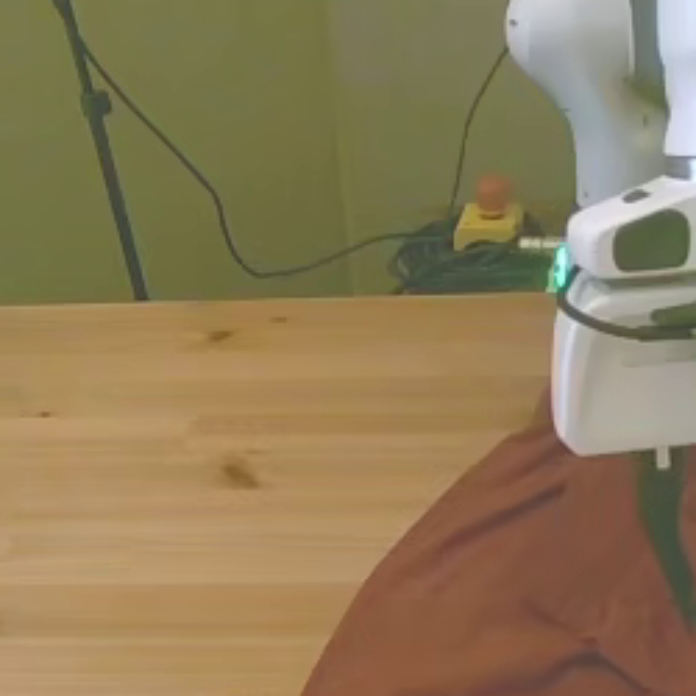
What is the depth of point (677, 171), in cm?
45.0
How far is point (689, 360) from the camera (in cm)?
46.8
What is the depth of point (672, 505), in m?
0.492
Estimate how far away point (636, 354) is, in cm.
46.9
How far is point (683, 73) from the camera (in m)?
0.436
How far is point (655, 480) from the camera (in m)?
0.489
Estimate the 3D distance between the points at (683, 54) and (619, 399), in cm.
14.5
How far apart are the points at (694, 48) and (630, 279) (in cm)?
9.4
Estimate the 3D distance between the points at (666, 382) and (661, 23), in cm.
15.0
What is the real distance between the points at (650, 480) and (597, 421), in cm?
4.1
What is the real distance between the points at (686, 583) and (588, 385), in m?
0.111
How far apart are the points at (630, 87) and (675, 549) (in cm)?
21.5
